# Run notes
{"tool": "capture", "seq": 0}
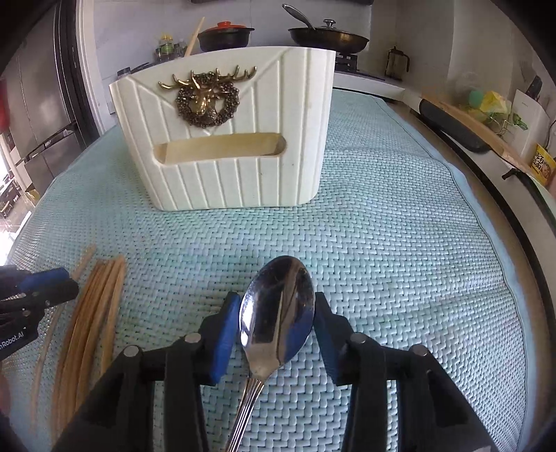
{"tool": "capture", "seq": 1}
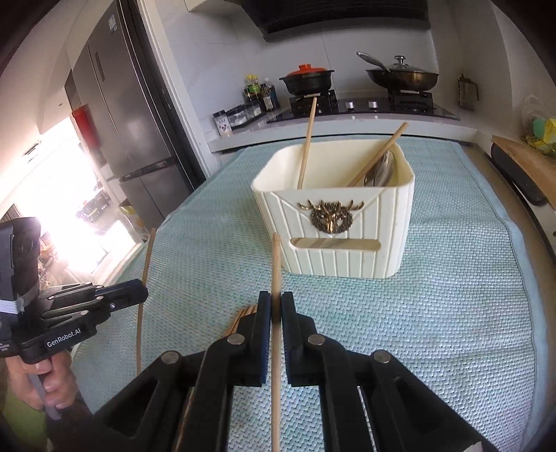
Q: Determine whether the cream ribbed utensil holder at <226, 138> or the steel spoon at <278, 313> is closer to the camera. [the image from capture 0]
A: The steel spoon is closer to the camera.
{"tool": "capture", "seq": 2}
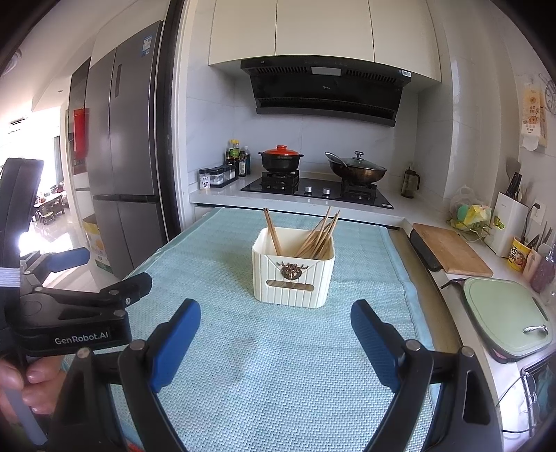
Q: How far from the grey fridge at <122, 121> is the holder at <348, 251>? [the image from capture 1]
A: Estimated: 1.291 meters.
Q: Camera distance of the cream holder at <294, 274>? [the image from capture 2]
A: Approximately 0.409 meters.
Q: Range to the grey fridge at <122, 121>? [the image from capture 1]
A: That's 0.818 meters.
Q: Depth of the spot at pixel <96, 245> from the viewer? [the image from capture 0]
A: Estimated at 0.156 meters.
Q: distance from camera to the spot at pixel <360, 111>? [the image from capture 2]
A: I'd estimate 1.046 meters.
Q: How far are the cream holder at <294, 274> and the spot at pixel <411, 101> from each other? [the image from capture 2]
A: Estimated: 1.443 meters.
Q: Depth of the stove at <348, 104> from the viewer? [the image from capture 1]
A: Depth: 0.638 meters.
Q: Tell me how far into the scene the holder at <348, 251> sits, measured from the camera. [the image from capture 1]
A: The holder at <348, 251> sits about 0.218 meters away.
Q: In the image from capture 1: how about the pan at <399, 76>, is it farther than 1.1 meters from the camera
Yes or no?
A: no
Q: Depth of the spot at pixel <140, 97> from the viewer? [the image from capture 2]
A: Estimated at 0.768 meters.
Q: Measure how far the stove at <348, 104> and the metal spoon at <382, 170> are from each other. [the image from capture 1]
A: Somewhere around 0.598 meters.
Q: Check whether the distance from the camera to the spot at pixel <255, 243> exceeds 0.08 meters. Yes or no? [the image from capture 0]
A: yes
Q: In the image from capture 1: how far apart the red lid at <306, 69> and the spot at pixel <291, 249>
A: About 0.874 meters apart.
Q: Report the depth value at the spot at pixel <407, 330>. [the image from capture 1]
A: Looks like 0.179 meters.
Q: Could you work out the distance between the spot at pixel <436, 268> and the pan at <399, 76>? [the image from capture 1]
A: Around 0.732 meters.
